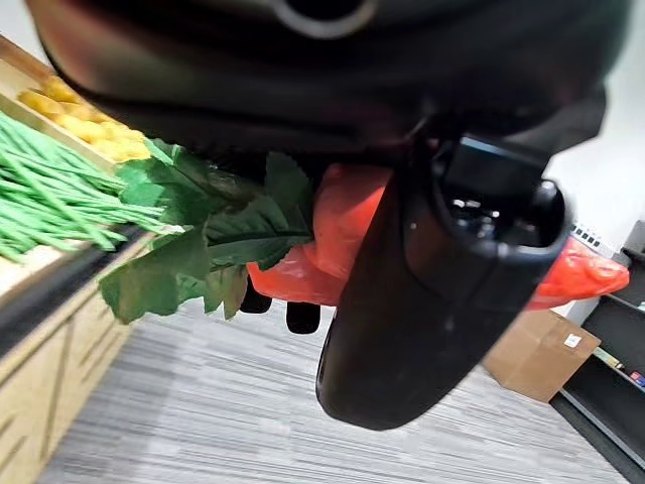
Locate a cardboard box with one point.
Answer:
(539,354)

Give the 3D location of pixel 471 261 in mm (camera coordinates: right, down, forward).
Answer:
(24, 1, 55)

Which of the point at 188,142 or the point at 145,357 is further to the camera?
the point at 145,357

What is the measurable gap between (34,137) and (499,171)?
601mm

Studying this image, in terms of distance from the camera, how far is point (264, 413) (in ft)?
3.436

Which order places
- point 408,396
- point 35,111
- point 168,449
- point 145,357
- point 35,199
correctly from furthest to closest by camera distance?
point 145,357 → point 168,449 → point 35,111 → point 35,199 → point 408,396

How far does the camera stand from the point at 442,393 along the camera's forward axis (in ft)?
0.248

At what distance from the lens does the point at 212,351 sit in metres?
1.195

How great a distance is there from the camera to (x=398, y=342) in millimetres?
69

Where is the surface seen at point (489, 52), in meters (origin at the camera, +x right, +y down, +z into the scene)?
(0.023, -0.031, 0.047)

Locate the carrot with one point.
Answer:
(338,233)

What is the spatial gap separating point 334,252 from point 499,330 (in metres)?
0.046

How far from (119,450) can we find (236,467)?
0.962ft

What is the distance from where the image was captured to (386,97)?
0.053 meters

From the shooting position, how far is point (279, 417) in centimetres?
106.3

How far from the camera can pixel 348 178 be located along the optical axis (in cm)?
8.6

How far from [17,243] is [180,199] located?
28.9cm

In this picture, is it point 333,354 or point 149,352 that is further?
point 149,352

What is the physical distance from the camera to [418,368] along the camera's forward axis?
0.069 meters
